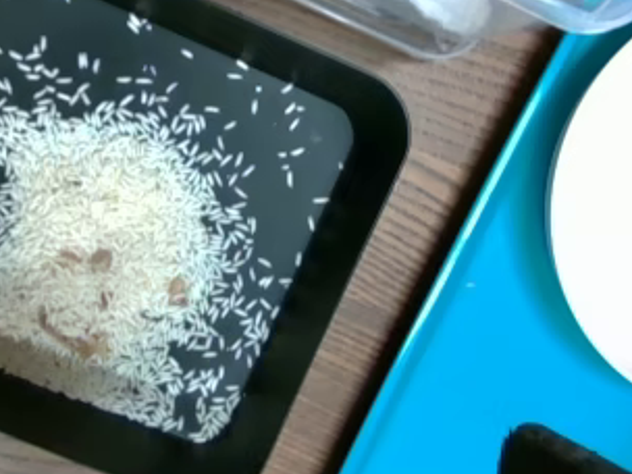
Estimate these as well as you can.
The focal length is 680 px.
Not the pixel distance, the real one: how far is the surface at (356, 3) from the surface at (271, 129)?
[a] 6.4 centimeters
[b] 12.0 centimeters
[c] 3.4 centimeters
a
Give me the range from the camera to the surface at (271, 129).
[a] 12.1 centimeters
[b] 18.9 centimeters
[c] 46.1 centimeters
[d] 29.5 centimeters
d
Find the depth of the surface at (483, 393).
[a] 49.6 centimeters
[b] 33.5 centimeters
b
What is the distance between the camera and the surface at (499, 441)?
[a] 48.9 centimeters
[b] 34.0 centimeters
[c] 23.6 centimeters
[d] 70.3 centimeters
b
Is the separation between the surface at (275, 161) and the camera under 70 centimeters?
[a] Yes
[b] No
a
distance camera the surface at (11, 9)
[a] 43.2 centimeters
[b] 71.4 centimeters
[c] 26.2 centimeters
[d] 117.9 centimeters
c
